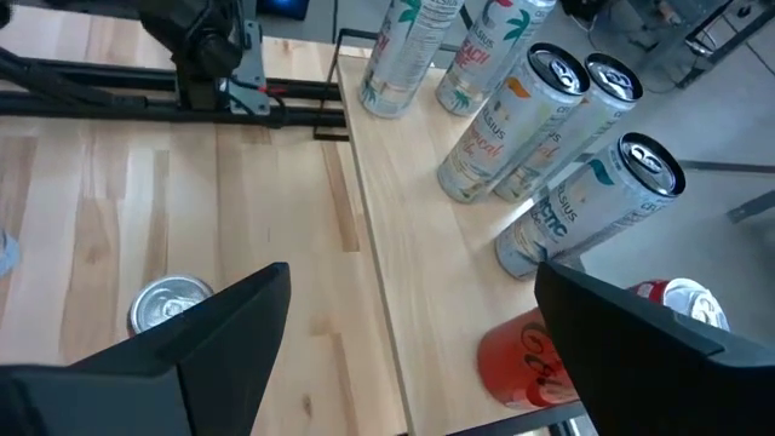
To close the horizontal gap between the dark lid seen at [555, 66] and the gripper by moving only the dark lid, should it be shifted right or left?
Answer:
Left
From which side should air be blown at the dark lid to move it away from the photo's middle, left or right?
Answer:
Left
